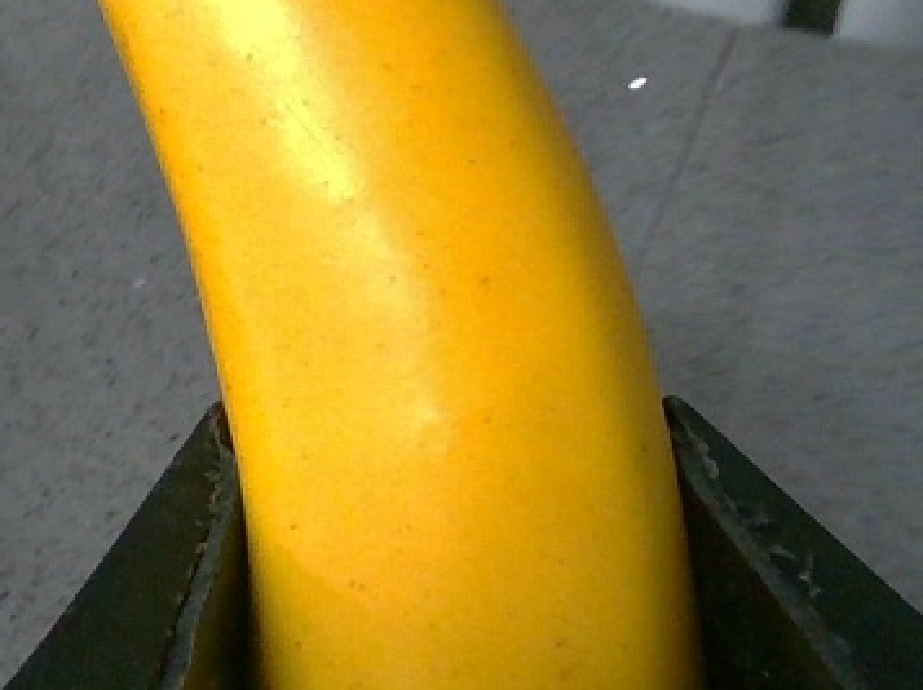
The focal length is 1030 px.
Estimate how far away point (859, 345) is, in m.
0.300
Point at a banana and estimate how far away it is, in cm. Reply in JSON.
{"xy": [469, 569], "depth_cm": 6.9}
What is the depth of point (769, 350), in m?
0.304
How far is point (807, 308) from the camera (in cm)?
31.2
